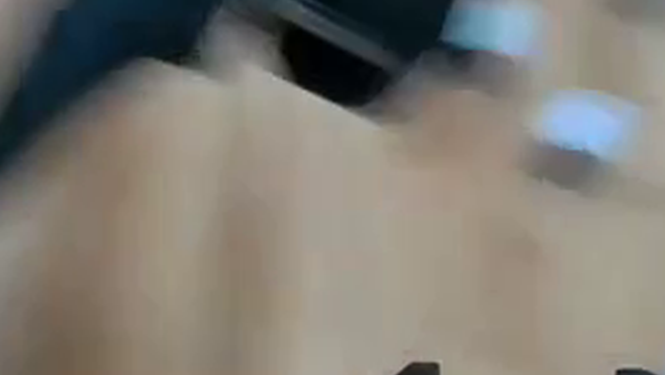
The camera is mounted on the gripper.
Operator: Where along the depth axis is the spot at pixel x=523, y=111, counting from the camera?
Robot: 15.4 in
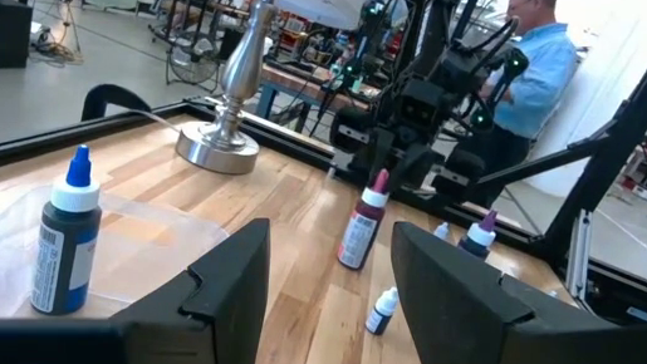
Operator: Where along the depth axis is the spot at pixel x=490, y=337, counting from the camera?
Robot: 2.6 in
